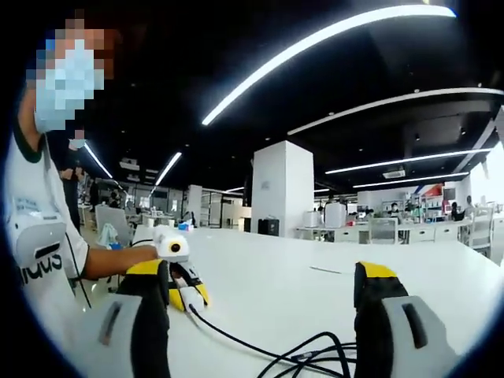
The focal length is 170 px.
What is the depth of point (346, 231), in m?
2.266
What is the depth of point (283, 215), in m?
3.316
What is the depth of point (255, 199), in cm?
406.2
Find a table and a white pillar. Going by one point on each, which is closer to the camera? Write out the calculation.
Table: pixel (276, 276), depth ≈ 47.8 cm
White pillar: pixel (282, 189), depth ≈ 344.3 cm
Depths: 47.8 < 344.3
Closer to the camera: table
